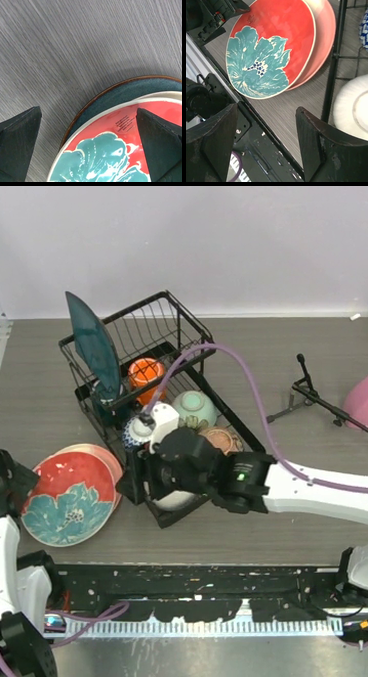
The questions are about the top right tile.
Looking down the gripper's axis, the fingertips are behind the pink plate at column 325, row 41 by 0.154 m.
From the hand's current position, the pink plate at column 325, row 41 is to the right.
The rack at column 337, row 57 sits 0.167 m from the gripper's fingertips.
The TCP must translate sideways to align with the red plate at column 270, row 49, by 0.005 m to the right.
